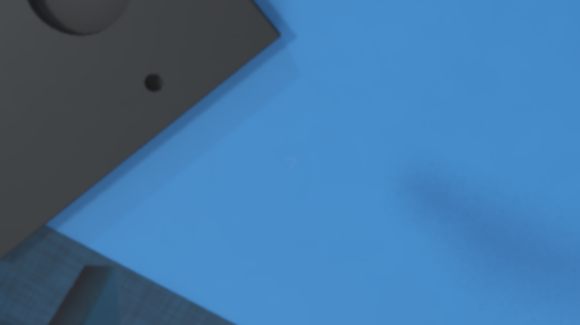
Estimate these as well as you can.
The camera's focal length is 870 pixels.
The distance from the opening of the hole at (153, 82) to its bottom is 0.7 centimeters.
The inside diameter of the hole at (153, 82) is 0.6 centimeters.
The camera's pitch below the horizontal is 76 degrees.
